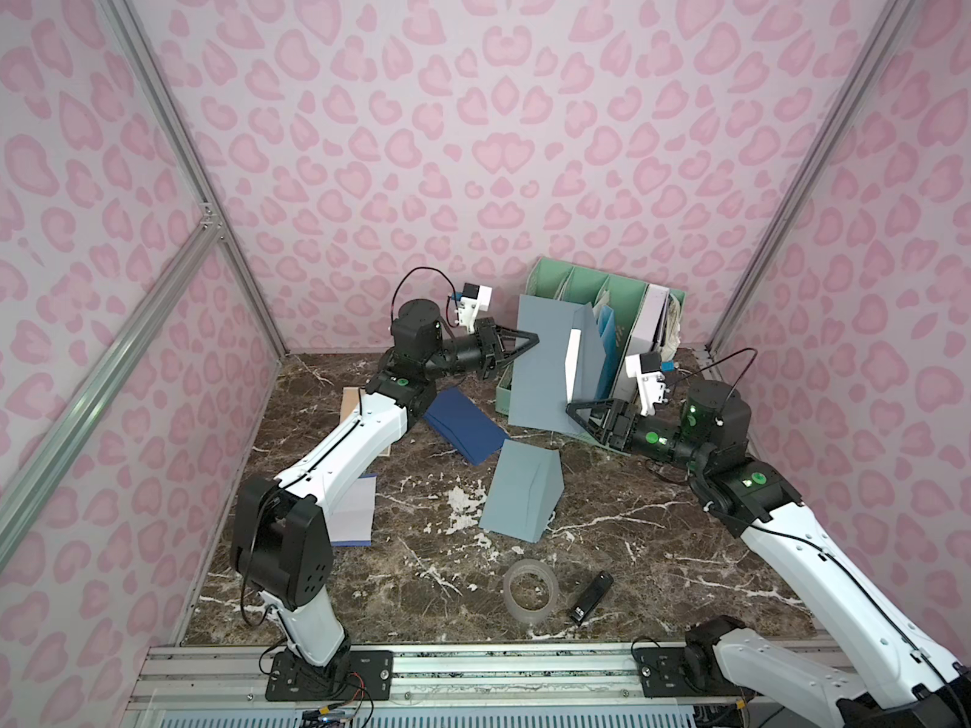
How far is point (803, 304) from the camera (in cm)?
95.8
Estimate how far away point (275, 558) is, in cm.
48.0
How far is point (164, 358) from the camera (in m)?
0.835
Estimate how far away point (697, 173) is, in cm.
92.2
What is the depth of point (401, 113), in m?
0.845
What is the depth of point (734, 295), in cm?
113.5
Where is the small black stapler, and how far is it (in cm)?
(590, 600), 79.6 cm
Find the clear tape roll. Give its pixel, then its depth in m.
(535, 565), 0.827 m
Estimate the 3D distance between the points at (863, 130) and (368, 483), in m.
1.144
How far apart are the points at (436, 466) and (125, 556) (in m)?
0.562
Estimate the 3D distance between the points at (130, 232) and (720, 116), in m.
1.061
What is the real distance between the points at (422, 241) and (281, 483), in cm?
70.5
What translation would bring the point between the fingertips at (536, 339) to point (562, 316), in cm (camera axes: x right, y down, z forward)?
4.5, -3.9, 1.8
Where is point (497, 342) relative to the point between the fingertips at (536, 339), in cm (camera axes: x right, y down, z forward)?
-6.3, 0.8, -3.3
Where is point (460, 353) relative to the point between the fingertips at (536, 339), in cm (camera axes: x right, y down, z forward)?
-11.9, 2.7, -4.8
